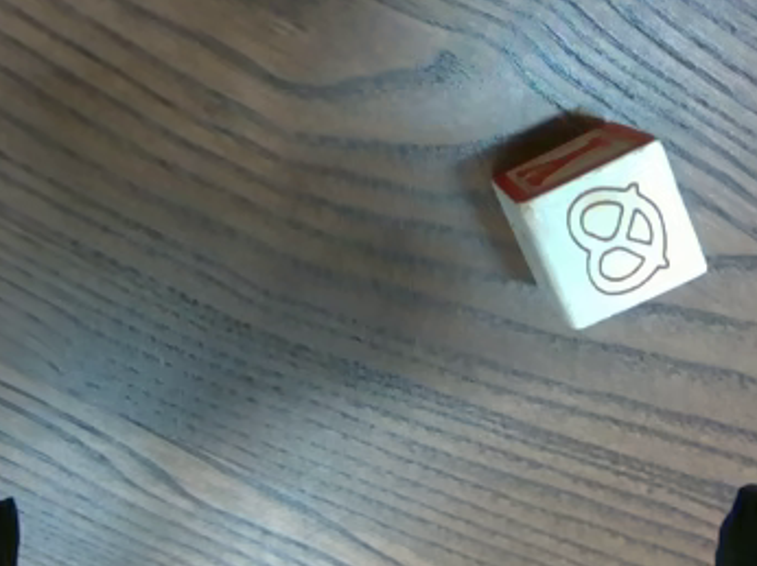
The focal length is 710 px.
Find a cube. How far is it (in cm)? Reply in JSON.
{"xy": [589, 199], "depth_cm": 13.9}
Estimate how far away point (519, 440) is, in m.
0.190
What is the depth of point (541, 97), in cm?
16.2
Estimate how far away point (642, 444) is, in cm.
19.0
